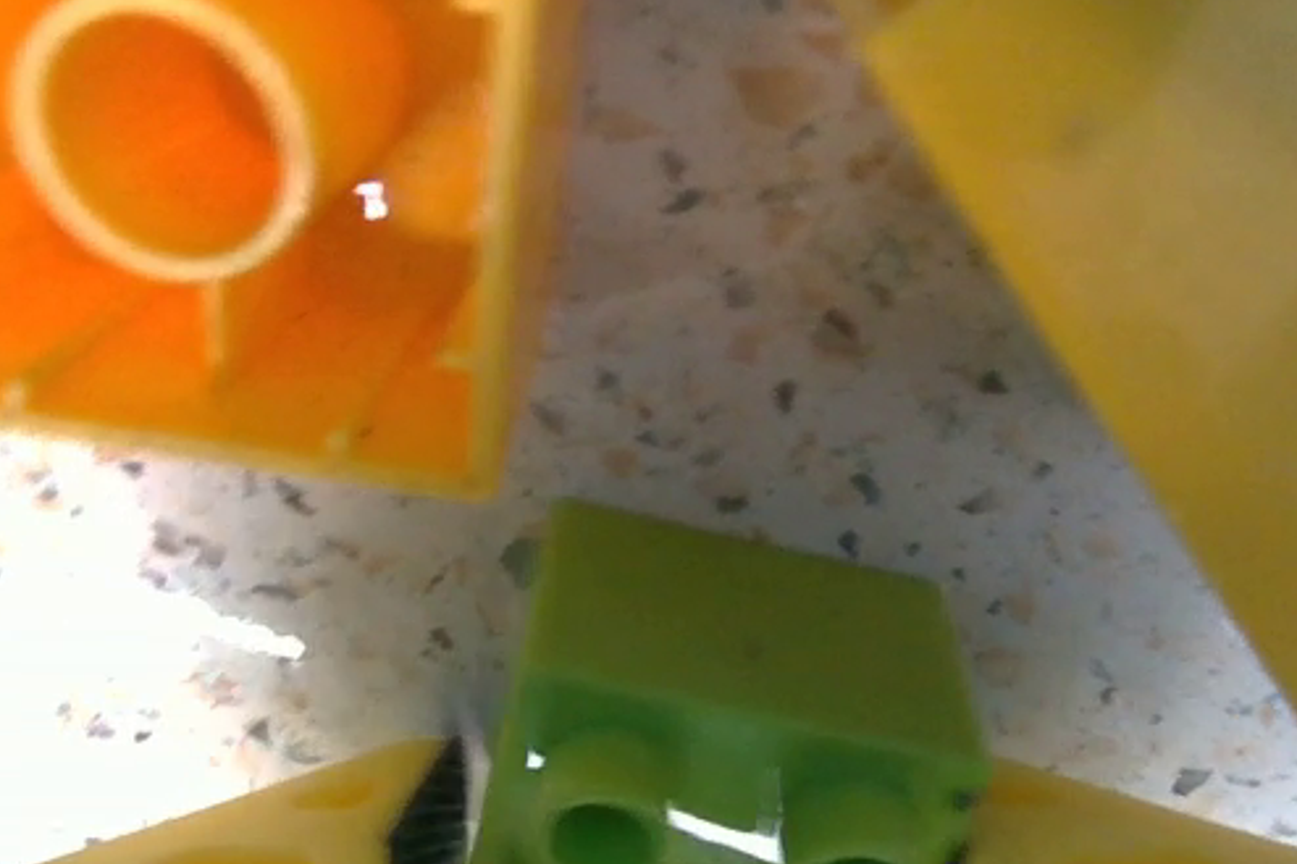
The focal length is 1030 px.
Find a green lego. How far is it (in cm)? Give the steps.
Pixel: (741, 768)
Edges: (496, 752), (952, 855)
Apparent size = √((952 − 496)² + (855 − 752)²) = 467 px
Real size ≈ 3.1 cm
Depth = focal length × real size / apparent size = 1030 × 3.1 / 467 = 6.8 cm
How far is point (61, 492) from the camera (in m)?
0.081
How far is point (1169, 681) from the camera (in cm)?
8.5
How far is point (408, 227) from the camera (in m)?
0.066
